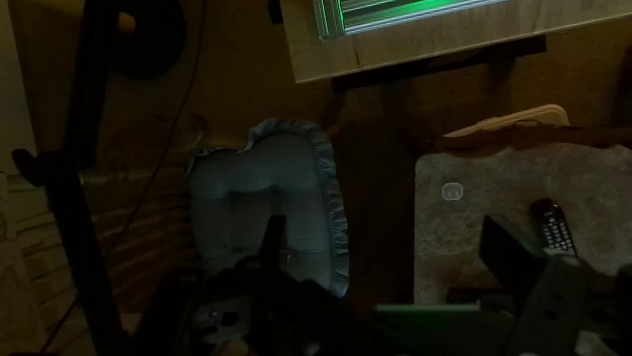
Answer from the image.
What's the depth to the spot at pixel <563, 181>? 0.660 m
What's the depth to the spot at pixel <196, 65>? 1.370 m
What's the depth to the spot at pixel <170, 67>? 1.373 m
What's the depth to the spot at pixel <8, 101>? 0.834 m
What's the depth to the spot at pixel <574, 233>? 0.675 m
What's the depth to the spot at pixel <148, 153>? 0.729 m
